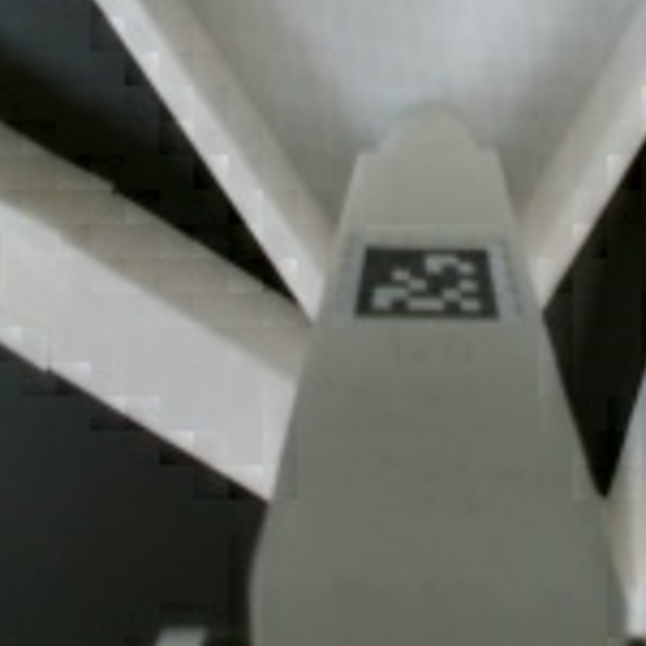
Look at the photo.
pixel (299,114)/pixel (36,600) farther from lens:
Pixel (36,600)
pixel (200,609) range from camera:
22.3 cm
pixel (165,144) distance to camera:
19.6 cm
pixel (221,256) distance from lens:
19.8 cm
